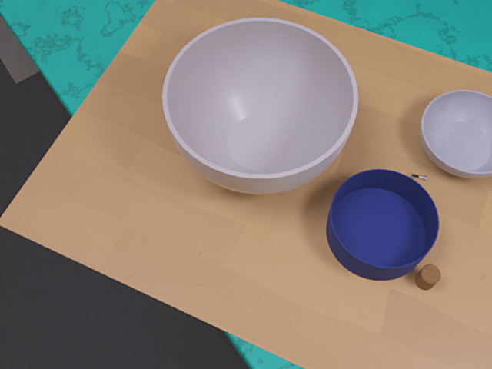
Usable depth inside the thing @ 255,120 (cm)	10.1 cm
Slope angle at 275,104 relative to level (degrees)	34°
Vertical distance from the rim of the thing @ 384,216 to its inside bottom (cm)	4.2 cm
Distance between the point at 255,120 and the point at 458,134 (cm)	24.2 cm
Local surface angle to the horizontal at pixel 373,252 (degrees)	0°
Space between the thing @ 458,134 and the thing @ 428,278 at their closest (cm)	11.1 cm
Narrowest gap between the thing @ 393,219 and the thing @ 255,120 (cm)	2.5 cm
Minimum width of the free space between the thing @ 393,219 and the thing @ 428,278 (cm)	0.5 cm
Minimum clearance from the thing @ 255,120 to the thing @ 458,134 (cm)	9.1 cm
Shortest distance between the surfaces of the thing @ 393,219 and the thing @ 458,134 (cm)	4.4 cm
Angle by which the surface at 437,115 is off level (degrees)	46°
